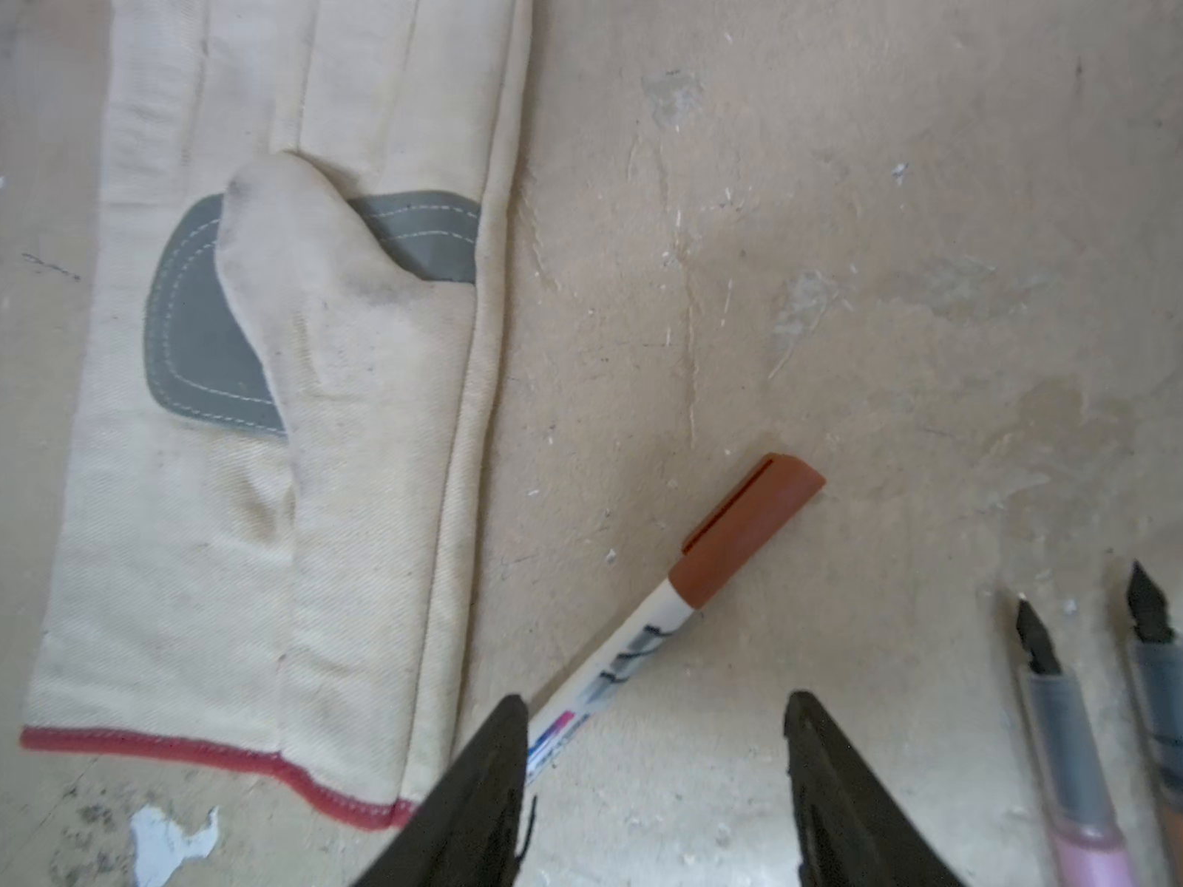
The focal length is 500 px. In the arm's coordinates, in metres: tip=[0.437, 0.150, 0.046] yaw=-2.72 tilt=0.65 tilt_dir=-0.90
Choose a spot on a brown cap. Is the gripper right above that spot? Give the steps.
Brown cap: at (752, 523)
Where the gripper would land: (671, 677)
Gap right in the image: about 0.021 m
Gap up in the image: about 0.034 m
Image right, in the arm's axes = (cos(yaw), sin(yaw)) = (cos(-2.72), sin(-2.72)) = (-0.912, -0.409)
Image up, in the arm's axes = (-sin(yaw), cos(yaw)) = (0.409, -0.912)
Move = gap right * image right + gap up * image up = 0.021 * (-0.912, -0.409) + 0.034 * (0.409, -0.912) = (-0.005, -0.040) m
Target = tip + move = (0.437, 0.150) + (-0.005, -0.040) = (0.432, 0.110) m
Length of the move = sqrt((-0.005)^2 + (-0.040)^2) = 0.040 m
Lined up (within 0.02 m)? 0.040 >= 0.02, so no
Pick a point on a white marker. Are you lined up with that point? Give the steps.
White marker: at (620, 660)
Where the gripper would land: (671, 677)
Gap right in the image: about -0.011 m
Gap up in the image: about 0.006 m
Image right, in the arm's axes = (cos(yaw), sin(yaw)) = (cos(-2.72), sin(-2.72)) = (-0.912, -0.409)
Image up, in the arm's axes = (-sin(yaw), cos(yaw)) = (0.409, -0.912)
Move = gap right * image right + gap up * image up = -0.011 * (-0.912, -0.409) + 0.006 * (0.409, -0.912) = (0.012, -0.001) m
Target = tip + move = (0.437, 0.150) + (0.012, -0.001) = (0.449, 0.149) m
Length of the move = sqrt(0.012^2 + (-0.001)^2) = 0.012 m
Lined up (within 0.02 m)? 0.012 < 0.02, so yes
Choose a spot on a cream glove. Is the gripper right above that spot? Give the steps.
Cream glove: at (291, 462)
Where the gripper would land: (671, 677)
Gap right in the image: about -0.099 m
Gap up in the image: about 0.051 m
Image right, in the arm's axes = (cos(yaw), sin(yaw)) = (cos(-2.72), sin(-2.72)) = (-0.912, -0.409)
Image up, in the arm's axes = (-sin(yaw), cos(yaw)) = (0.409, -0.912)
Move = gap right * image right + gap up * image up = -0.099 * (-0.912, -0.409) + 0.051 * (0.409, -0.912) = (0.111, -0.006) m
Target = tip + move = (0.437, 0.150) + (0.111, -0.006) = (0.548, 0.144) m
Length of the move = sqrt(0.111^2 + (-0.006)^2) = 0.111 m
Lined up (within 0.02 m)? 0.111 >= 0.02, so no
